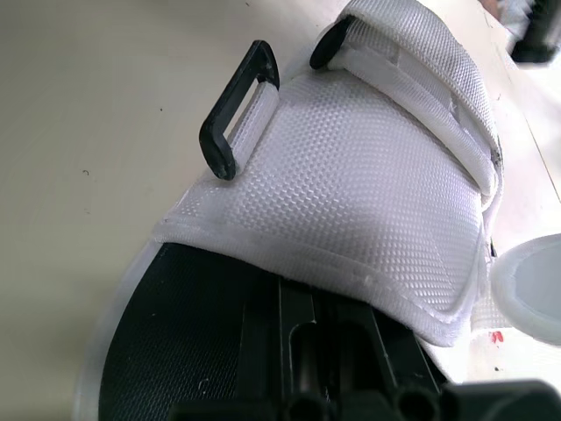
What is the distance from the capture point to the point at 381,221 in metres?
0.07

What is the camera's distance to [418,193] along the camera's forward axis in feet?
0.27

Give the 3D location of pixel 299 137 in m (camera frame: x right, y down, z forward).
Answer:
(0.004, -0.017, 0.079)

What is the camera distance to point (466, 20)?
1.188ft

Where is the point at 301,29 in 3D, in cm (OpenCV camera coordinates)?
(1.1, -9.7, 18.4)

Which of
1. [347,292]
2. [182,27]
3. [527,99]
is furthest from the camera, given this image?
[527,99]

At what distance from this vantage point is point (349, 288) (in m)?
0.06

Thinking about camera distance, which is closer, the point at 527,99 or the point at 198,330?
the point at 198,330

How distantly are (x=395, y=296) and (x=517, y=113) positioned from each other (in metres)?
0.32

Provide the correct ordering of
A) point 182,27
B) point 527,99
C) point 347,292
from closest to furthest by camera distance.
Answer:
point 347,292 < point 182,27 < point 527,99

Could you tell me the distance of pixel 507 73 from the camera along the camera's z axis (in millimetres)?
347

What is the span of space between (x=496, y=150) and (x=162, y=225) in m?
0.09

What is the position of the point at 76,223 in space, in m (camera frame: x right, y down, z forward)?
(-0.053, 0.003, 0.087)

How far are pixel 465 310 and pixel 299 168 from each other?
49mm

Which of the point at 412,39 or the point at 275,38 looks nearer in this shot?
the point at 412,39

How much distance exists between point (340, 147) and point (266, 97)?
2.1cm

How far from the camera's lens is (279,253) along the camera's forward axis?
67 millimetres

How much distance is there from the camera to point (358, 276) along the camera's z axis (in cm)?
6.4

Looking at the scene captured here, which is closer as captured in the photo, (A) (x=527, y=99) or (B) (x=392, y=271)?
(B) (x=392, y=271)

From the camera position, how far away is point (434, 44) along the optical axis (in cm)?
8.5

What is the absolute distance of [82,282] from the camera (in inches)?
3.33

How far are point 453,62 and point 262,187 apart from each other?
62 mm

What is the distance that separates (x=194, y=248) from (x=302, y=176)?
0.091 ft
